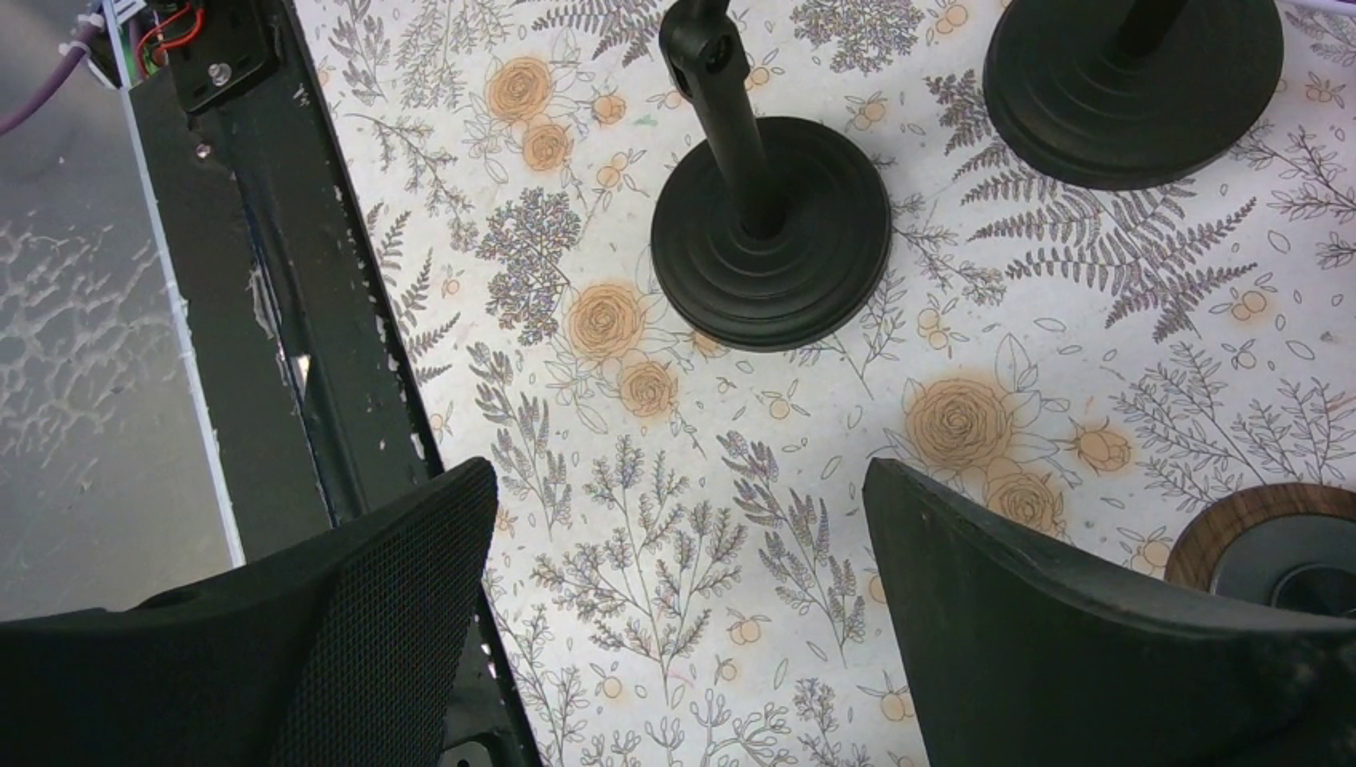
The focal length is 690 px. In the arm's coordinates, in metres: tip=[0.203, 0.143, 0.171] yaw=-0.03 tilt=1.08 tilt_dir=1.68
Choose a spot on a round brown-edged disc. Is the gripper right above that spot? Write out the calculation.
Round brown-edged disc: pixel (1268, 502)
Going straight down, the gripper lands at: (779, 501)
Gap right in the image ≈ 0.187 m
Gap up in the image ≈ -0.003 m
Image right, in the arm's axes = (cos(yaw), sin(yaw)) = (cos(-0.03), sin(-0.03)) = (1.000, -0.030)
Image up, in the arm's axes = (-sin(yaw), cos(yaw)) = (0.030, 1.000)
Move = gap right × image right + gap up × image up = 0.187 × (1.000, -0.030) + (-0.003) × (0.030, 1.000) = (0.187, -0.009) m
Goal = tip + move = (0.203, 0.143) + (0.187, -0.009) = (0.390, 0.134) m
Length of the move = √(0.187² + (-0.009)²) = 0.187 m
Lined up (within 0.02 m)? 0.187 ≥ 0.02, so no
